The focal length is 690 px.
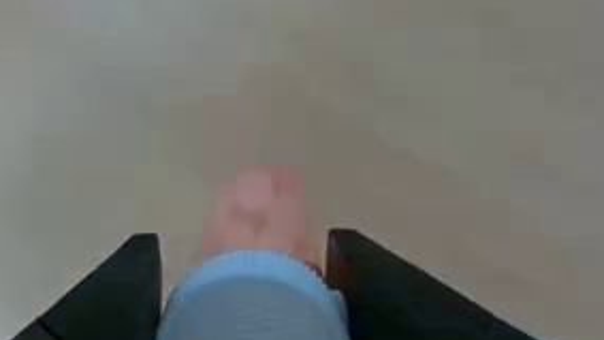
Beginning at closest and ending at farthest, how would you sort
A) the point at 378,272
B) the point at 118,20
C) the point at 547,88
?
1. the point at 378,272
2. the point at 118,20
3. the point at 547,88

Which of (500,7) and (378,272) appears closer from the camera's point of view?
(378,272)

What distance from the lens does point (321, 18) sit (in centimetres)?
21.4

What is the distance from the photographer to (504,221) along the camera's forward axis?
0.765 ft

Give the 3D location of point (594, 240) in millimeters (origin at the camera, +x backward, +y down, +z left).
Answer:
(-238, 22, -90)

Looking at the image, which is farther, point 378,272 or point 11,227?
point 11,227

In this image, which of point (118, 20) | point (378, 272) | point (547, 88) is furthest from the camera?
point (547, 88)

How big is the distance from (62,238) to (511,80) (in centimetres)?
14.9

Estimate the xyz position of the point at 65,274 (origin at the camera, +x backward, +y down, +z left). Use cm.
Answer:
(-22.0, 3.5, 7.8)

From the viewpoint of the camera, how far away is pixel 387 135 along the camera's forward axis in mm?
223

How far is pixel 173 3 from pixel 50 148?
2.38 inches

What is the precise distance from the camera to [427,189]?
228mm

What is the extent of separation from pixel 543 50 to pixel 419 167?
0.051 meters

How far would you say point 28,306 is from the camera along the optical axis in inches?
8.65

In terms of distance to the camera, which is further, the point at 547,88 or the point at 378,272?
the point at 547,88

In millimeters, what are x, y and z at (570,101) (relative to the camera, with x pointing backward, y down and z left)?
(-227, -21, -80)

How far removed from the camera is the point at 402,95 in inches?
8.70

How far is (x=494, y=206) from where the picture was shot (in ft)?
0.761

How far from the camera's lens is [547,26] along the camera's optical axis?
222 millimetres

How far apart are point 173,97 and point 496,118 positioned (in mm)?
99

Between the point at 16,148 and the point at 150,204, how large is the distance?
1.84 inches

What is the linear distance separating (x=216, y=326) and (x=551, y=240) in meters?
0.174

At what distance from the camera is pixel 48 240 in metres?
0.217
